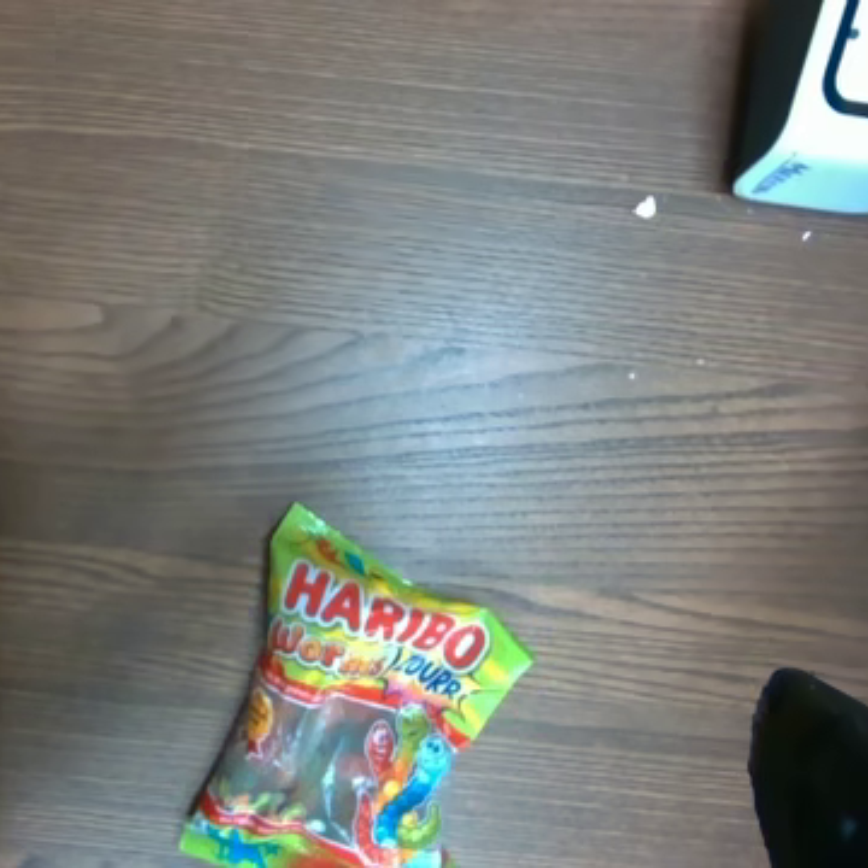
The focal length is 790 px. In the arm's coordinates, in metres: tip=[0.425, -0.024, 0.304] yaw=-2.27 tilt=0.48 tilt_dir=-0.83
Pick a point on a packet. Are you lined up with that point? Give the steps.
Packet: pixel (391, 664)
Where the gripper would land: (287, 513)
Gap right in the image ≈ 0.050 m
Gap up in the image ≈ -0.069 m
Image right, in the arm's axes = (cos(yaw), sin(yaw)) = (cos(-2.27), sin(-2.27)) = (-0.644, -0.765)
Image up, in the arm's axes = (-sin(yaw), cos(yaw)) = (0.765, -0.644)
Move = gap right * image right + gap up * image up = 0.050 * (-0.644, -0.765) + (-0.069) * (0.765, -0.644) = (-0.085, 0.006) m
Target = tip + move = (0.425, -0.024) + (-0.085, 0.006) = (0.340, -0.018) m
Length of the move = sqrt((-0.085)^2 + 0.006^2) = 0.085 m
Lined up (within 0.02 m)? 0.085 >= 0.02, so no
